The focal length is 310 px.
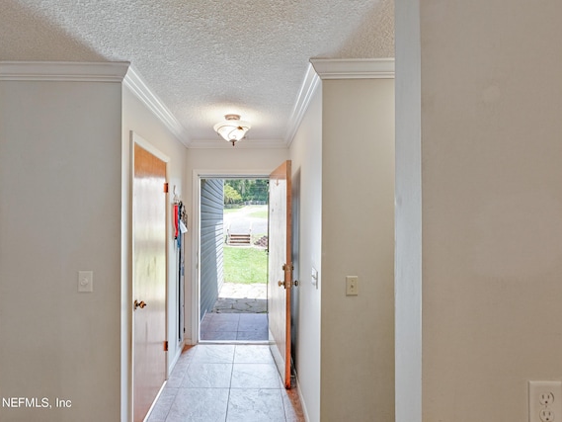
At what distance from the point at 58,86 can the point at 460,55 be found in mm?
2122

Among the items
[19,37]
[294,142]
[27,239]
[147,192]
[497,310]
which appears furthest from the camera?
[294,142]

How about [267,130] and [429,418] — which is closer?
[429,418]

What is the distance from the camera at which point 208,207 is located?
4.82 metres

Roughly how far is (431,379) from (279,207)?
239 centimetres

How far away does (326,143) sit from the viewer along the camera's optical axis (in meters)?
1.80

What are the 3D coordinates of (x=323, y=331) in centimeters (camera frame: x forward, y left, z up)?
(179, -25, -70)

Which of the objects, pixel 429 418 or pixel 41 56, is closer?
pixel 429 418

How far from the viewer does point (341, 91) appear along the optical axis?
1.81m

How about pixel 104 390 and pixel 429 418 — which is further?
pixel 104 390

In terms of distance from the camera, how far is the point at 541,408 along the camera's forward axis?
0.70 meters

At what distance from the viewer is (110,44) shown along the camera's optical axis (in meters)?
1.61

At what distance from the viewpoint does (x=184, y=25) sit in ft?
4.67

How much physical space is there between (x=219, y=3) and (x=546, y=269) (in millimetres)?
1419

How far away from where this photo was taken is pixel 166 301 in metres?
2.89

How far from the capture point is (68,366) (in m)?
1.83

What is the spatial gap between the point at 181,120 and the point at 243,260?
5336 millimetres

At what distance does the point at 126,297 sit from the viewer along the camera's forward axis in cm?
193

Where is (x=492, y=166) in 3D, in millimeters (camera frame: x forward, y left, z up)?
(699, -476, 100)

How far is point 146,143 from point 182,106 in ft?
1.61

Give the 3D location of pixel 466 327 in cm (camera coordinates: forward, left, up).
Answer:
(71, -42, -27)

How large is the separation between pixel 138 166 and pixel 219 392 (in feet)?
6.54

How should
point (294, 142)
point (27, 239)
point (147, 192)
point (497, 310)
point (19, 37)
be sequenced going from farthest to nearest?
point (294, 142)
point (147, 192)
point (27, 239)
point (19, 37)
point (497, 310)
